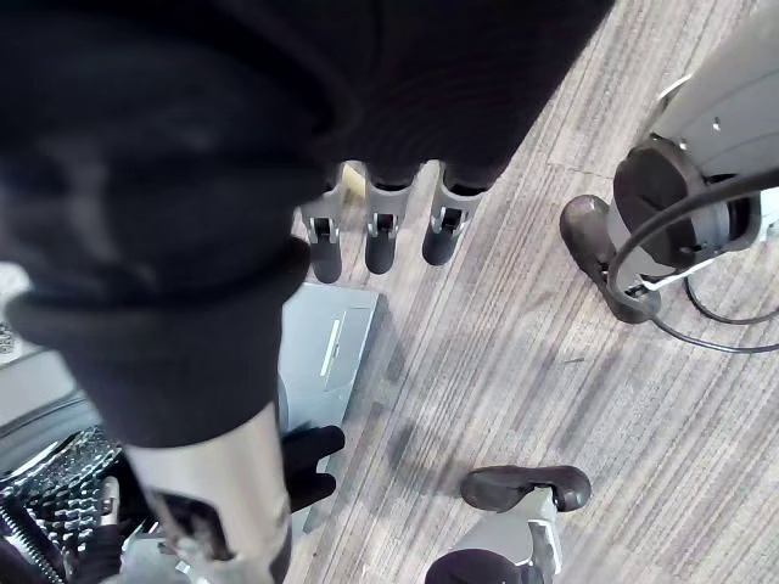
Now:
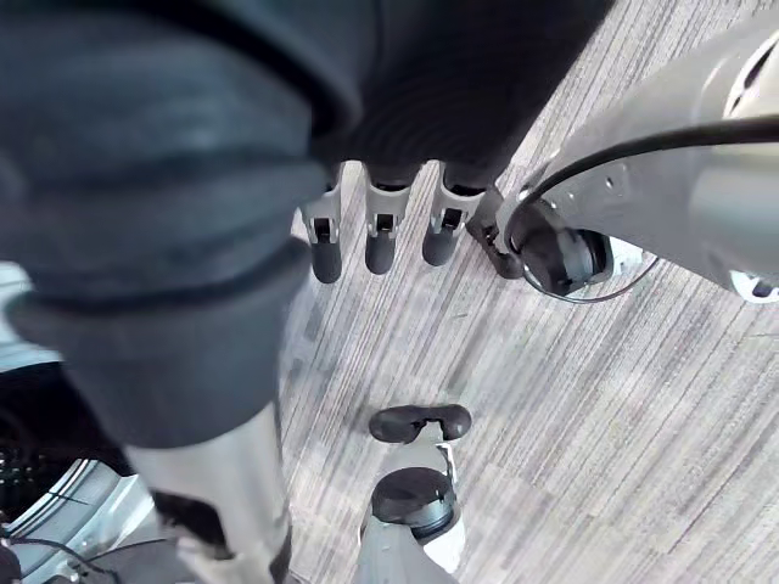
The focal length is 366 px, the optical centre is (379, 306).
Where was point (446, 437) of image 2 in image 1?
[560, 507]
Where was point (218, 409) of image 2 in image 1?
on the gripper
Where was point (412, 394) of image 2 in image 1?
[513, 452]
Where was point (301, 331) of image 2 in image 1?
[381, 372]
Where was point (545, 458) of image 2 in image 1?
[693, 543]
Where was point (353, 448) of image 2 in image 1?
[439, 510]
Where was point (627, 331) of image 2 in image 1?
out of view
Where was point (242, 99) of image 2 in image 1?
on the gripper
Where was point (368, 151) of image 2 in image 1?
on the gripper
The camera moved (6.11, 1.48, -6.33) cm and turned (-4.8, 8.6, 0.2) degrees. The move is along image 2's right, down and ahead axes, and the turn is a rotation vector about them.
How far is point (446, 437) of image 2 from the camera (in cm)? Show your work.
Match in image 1: (560, 507)
Lens distortion: small
With the camera's turn undone = (560, 507) rotated by (4.8, -8.6, -0.2) degrees = (491, 458)
Disparity in x = 491 - 446 = 45 px
Pixels from centre = 491 - 379 = 112 px
Depth = (focal length · move right - pixels from centre · move ahead) / disparity = (366 · 6.11 - 112 · (-6.33)) / 45 = (2236.26 - (-708.96)) / 45 = 2945.22 / 45 = 65.4 cm
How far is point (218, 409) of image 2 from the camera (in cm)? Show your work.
Match in image 1: it moves with the camera, so can't triangulate
Depth ≈ 5.2 cm
